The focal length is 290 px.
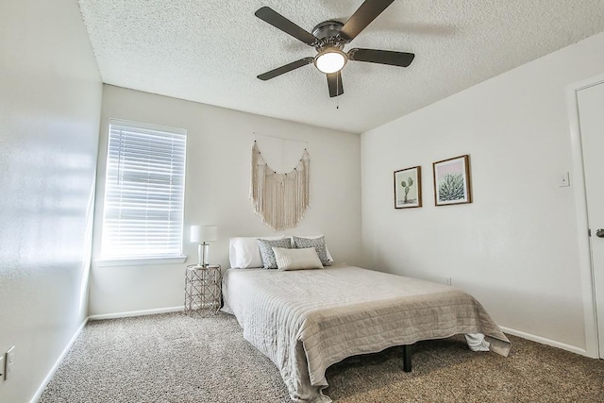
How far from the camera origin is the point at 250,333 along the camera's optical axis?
7.94 feet

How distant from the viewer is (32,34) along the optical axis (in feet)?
4.82

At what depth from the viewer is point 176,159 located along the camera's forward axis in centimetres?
371

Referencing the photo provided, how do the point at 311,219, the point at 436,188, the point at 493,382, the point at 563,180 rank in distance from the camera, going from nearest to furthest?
the point at 493,382 → the point at 563,180 → the point at 436,188 → the point at 311,219

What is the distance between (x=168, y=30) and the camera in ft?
7.93

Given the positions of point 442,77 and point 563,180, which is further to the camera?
point 442,77

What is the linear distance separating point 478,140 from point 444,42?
122 cm

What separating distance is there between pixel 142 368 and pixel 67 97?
6.53ft

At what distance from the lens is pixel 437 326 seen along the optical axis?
2.16m

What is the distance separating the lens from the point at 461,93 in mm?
3441

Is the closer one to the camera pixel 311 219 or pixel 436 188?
pixel 436 188

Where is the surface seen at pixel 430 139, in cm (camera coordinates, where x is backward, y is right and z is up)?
(-380, 167, 81)

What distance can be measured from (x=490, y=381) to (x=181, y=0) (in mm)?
3352

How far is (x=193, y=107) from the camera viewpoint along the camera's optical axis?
12.6ft

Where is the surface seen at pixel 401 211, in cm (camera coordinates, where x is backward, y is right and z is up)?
(-420, 143, -15)

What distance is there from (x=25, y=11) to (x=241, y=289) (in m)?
2.42

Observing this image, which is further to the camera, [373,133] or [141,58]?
[373,133]

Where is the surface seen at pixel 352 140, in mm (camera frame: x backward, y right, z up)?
(-4996, 859, 1044)

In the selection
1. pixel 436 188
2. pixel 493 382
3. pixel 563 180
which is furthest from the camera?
pixel 436 188

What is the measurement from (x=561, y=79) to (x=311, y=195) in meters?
3.06

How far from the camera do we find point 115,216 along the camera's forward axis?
11.0 feet

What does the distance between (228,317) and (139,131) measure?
2.44 metres

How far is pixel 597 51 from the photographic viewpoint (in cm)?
242
